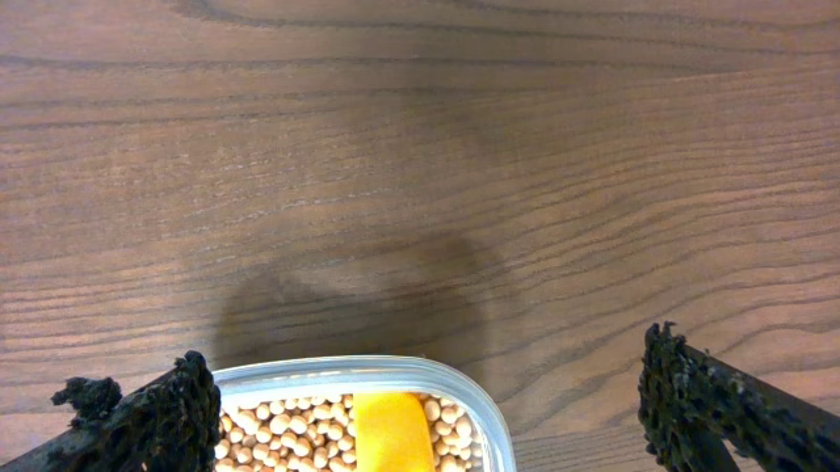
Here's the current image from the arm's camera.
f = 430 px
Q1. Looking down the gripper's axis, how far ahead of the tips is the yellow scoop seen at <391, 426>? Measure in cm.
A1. It's 5.1 centimetres.

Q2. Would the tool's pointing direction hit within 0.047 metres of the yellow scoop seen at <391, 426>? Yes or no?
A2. no

